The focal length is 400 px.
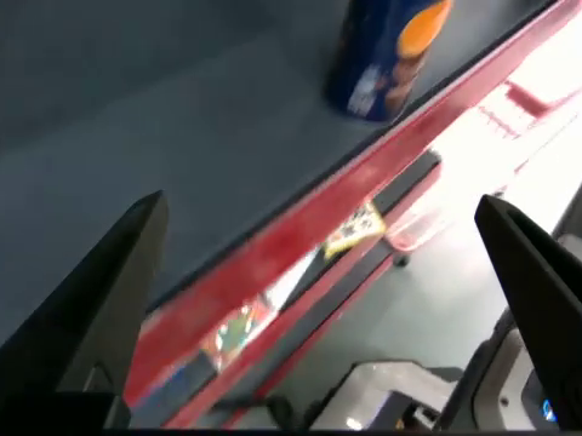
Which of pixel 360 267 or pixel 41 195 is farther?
pixel 360 267

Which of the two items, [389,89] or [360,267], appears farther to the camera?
[360,267]

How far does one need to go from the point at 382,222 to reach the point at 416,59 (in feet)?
1.60

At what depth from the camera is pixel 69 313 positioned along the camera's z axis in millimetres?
81

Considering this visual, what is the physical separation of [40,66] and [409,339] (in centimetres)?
117.4

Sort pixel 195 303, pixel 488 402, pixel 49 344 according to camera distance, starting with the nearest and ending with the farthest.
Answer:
pixel 49 344
pixel 195 303
pixel 488 402

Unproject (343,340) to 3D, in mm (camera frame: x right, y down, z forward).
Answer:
(155, 362, 1157)

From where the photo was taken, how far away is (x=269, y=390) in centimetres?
99.7

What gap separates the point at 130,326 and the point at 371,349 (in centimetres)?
116.6

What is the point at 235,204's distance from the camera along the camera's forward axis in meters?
0.25

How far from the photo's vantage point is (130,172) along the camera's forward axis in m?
0.25

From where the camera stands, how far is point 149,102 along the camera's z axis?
0.931 ft

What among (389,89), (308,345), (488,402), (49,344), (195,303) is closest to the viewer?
(49,344)

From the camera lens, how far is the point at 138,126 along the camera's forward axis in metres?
0.27

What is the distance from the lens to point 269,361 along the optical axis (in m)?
0.99

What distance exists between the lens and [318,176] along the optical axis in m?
0.27

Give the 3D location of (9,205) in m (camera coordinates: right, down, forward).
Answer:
(-0.162, -0.007, 0.229)

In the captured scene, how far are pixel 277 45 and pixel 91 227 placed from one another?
21.1 cm

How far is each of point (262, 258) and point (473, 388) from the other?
0.798 feet

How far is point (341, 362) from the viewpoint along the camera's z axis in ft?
3.69

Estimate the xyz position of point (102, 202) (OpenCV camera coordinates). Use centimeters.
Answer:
(-11.2, -0.9, 23.7)

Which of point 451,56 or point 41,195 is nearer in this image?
point 41,195

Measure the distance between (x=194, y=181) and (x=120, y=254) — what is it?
16.2 centimetres
